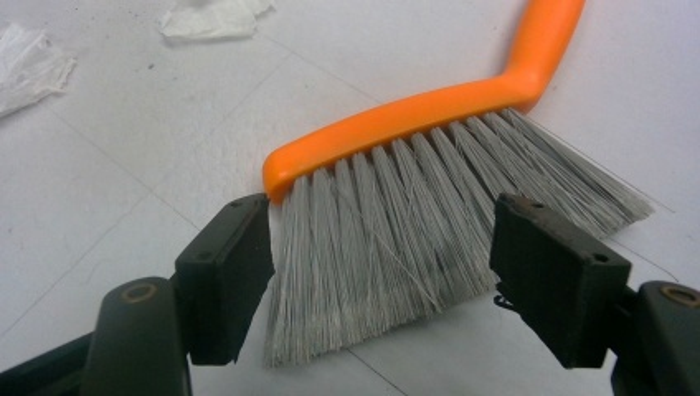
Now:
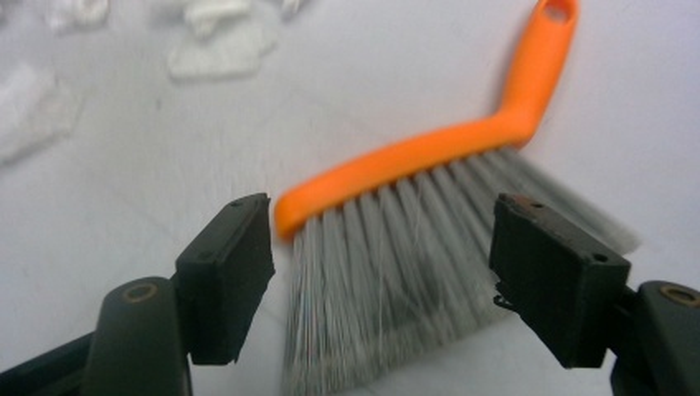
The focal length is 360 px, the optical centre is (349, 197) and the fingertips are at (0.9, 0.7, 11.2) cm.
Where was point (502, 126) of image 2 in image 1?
[508, 88]
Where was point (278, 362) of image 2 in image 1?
[261, 323]
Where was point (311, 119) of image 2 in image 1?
[306, 81]
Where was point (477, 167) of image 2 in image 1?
[479, 129]
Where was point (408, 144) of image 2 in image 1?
[406, 104]
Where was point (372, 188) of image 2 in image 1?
[366, 148]
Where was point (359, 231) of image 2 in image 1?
[350, 190]
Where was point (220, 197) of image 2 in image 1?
[210, 159]
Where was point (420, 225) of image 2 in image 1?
[415, 185]
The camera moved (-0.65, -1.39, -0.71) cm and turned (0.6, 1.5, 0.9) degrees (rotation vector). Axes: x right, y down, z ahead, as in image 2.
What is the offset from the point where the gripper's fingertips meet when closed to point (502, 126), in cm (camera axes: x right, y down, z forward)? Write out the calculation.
Same point in image 1: (508, 88)
Lens distortion: small
With the camera's turn undone = (508, 88) rotated by (-0.6, -1.5, -0.9) degrees = (495, 91)
Parallax in y = 91 - 126 = -35 px
Pixels from centre = 91 - 197 = -106 px
Depth = (focal length × move down - pixels from centre × move ahead) / parallax = (360 × (-1.39) - (-106) × (-0.71)) / (-35) = (-500.4 - 75.26) / (-35) = -575.66 / (-35) = 16.4 cm
Right of the camera = (x - centre x) × depth / focal length = (502 - 349) × 16.4 / 360 = 7.0 cm
Down from the camera = (y - centre y) × depth / focal length = (126 - 197) × 16.4 / 360 = -3.2 cm
Offset = (right, down, depth) - fingertips = (7.0, -3.2, 16.4) - (0.9, 0.7, 11.2) = (6.1, -3.9, 5.2) cm
Would the fingertips close on that exact spot? no
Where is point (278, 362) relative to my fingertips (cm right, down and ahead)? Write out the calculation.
Same point in image 1: (261, 323)
Lens distortion: small
With the camera's turn undone = (261, 323) rotated by (-0.6, -1.5, -0.9) degrees = (253, 330)
Parallax in y = 330 - 362 = -32 px
Pixels from centre = 330 - 197 = 133 px
Depth = (focal length × move down - pixels from centre × move ahead) / parallax = (360 × (-1.39) - 133 × (-0.71)) / (-32) = (-500.4 - (-94.43)) / (-32) = -405.97 / (-32) = 12.7 cm
Right of the camera = (x - centre x) × depth / focal length = (278 - 349) × 12.7 / 360 = -2.5 cm
Down from the camera = (y - centre y) × depth / focal length = (362 - 197) × 12.7 / 360 = 5.8 cm
Offset = (right, down, depth) - fingertips = (-2.5, 5.8, 12.7) - (0.9, 0.7, 11.2) = (-3.4, 5.1, 1.5) cm
Would the fingertips close on that exact spot? no
